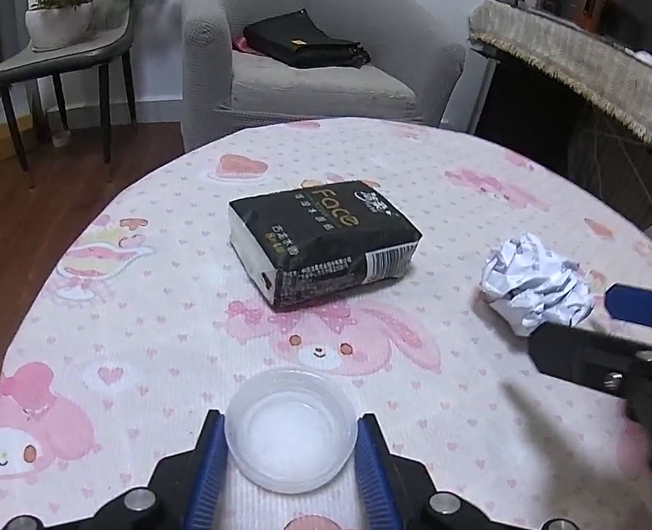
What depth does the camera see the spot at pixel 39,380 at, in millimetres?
117 millimetres
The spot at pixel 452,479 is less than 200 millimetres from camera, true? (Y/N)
Y
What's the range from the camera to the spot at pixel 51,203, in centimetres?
101.4 centimetres
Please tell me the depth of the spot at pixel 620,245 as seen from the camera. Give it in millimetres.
274 millimetres
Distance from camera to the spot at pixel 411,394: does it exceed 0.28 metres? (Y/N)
N
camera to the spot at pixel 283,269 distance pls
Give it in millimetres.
150 millimetres
